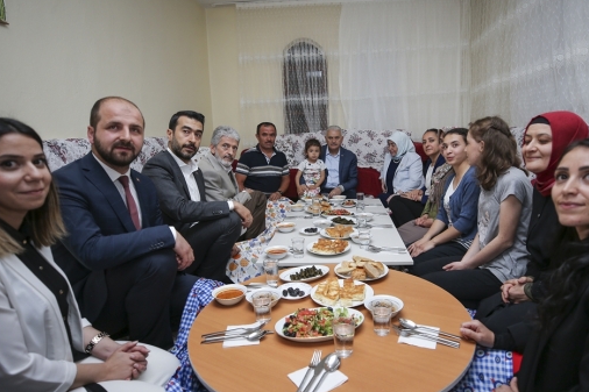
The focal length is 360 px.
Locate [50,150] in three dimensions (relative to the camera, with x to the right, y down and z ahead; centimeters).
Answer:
(-159, -30, 254)

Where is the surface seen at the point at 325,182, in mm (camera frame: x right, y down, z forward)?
(428, -185, 4788)

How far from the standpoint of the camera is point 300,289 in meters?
1.55

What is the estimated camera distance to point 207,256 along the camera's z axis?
2682 millimetres

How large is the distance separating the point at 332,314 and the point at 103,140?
150 cm

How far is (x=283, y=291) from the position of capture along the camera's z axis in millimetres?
1542

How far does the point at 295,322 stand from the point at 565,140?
1.46m

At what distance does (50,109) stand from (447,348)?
309cm

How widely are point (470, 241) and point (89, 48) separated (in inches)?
136

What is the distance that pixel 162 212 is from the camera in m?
2.63

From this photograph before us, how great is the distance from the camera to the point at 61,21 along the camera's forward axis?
2.94 meters

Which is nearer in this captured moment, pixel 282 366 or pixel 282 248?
pixel 282 366

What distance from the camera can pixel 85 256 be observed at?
183 centimetres

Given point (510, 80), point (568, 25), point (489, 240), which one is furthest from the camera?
point (510, 80)

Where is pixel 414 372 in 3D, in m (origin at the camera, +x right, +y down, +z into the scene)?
(0.35, 0.52, 1.01)

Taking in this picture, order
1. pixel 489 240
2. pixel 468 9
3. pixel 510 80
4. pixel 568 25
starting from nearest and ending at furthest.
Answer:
pixel 489 240 → pixel 568 25 → pixel 510 80 → pixel 468 9

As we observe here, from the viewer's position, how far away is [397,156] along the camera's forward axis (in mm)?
4579

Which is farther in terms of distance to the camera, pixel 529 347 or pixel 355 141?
pixel 355 141

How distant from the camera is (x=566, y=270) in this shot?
34.7 inches

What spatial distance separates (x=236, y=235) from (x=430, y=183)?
6.97 feet

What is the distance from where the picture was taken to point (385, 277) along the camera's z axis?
5.50ft

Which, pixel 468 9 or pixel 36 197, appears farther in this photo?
pixel 468 9

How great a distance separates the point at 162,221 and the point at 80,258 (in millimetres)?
591
